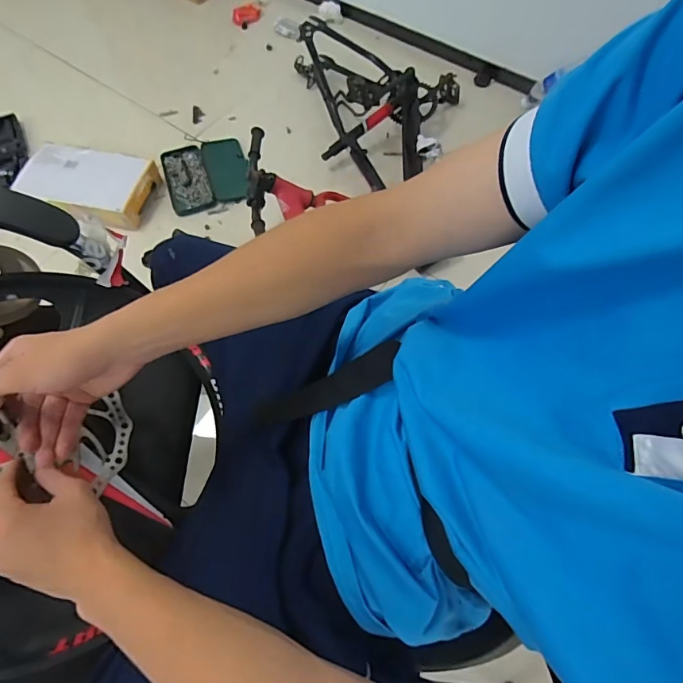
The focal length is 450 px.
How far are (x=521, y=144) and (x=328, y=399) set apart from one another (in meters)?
0.274

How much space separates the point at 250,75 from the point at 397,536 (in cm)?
166.4

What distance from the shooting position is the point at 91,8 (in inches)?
67.63

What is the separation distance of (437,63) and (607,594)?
1.711m

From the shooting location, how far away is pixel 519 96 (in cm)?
146.5

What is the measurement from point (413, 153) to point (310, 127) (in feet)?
1.317

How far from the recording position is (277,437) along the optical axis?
0.483 metres

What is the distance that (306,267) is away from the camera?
0.328 meters

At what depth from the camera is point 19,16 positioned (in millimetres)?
1627

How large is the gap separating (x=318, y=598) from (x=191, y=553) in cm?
15.3

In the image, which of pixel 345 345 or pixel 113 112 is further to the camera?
pixel 113 112

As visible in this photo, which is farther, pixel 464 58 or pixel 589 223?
pixel 464 58

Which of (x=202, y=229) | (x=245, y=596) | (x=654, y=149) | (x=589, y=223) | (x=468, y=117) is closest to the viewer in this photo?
(x=654, y=149)

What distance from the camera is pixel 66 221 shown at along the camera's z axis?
508 mm

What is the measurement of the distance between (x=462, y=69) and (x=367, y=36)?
39.0cm

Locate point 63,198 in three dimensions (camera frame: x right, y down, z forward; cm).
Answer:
(-79.9, -40.9, 128.0)

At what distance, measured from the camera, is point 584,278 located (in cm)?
23.1

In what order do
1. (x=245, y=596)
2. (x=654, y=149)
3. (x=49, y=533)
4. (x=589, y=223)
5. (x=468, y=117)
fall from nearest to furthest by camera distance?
(x=654, y=149) < (x=589, y=223) < (x=49, y=533) < (x=245, y=596) < (x=468, y=117)

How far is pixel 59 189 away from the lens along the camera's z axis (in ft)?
4.177

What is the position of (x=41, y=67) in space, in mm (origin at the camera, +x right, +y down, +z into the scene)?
(-1059, -967, 1576)

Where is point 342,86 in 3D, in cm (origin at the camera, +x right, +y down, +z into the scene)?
(0.4, -84.4, 147.8)

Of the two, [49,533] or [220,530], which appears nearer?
[49,533]

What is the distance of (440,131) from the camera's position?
52.65 inches
